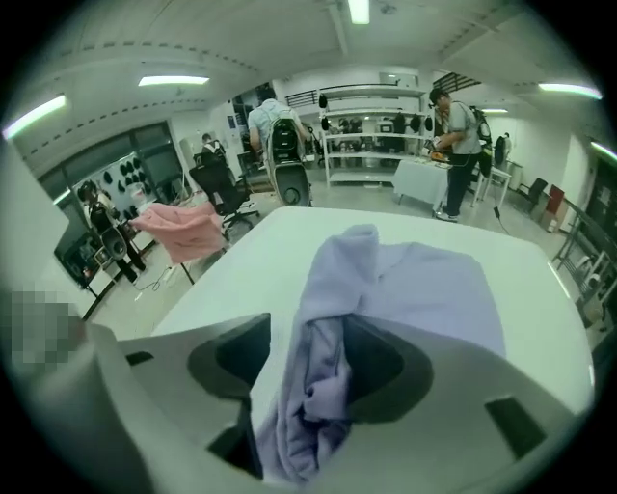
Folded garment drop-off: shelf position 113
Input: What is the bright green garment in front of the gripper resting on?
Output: The garment is light purple, not green; it's on a white table.
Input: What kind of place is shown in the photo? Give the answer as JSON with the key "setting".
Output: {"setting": "indoor workshop or lab room"}
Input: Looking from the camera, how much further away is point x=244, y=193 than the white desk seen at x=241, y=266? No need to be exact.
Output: 158 centimetres
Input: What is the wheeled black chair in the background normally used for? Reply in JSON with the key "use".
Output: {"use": "sitting on"}
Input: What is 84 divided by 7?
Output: It's 12.
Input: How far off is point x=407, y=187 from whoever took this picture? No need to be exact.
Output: 169 centimetres
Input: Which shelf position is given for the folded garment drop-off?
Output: The folded garment goes to shelf position 113.
